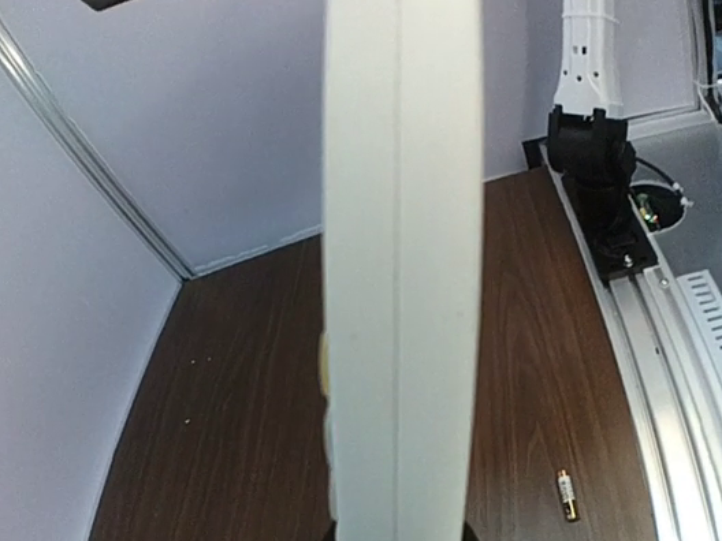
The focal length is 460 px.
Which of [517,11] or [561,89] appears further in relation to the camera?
[517,11]

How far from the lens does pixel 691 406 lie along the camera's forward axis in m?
0.308

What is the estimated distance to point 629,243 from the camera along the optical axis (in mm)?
446

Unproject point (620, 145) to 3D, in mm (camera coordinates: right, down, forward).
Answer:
(251, -127, 392)

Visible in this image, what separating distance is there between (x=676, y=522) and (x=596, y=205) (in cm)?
33.7

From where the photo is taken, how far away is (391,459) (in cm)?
5.8

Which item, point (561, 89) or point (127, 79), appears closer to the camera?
point (561, 89)

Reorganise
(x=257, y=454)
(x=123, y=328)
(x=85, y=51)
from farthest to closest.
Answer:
1. (x=123, y=328)
2. (x=85, y=51)
3. (x=257, y=454)

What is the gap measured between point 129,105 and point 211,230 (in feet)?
0.945

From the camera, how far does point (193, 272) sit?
922 mm

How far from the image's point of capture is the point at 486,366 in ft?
1.452

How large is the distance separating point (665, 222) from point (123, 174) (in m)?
0.883

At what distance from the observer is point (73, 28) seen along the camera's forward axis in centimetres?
59.5

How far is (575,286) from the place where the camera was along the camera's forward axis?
459 mm

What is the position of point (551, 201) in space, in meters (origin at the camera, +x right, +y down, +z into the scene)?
(0.250, -0.094, 0.569)

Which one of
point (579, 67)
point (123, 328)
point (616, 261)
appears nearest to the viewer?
point (579, 67)

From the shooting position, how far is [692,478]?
0.270m

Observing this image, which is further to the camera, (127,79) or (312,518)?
(127,79)

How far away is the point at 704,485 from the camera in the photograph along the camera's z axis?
26.0 cm

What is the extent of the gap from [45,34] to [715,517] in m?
1.070

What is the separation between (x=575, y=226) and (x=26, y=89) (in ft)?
3.023

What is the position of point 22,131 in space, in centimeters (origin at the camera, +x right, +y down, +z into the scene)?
(-59.7, -25.2, 64.2)

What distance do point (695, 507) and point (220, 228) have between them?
0.845 m
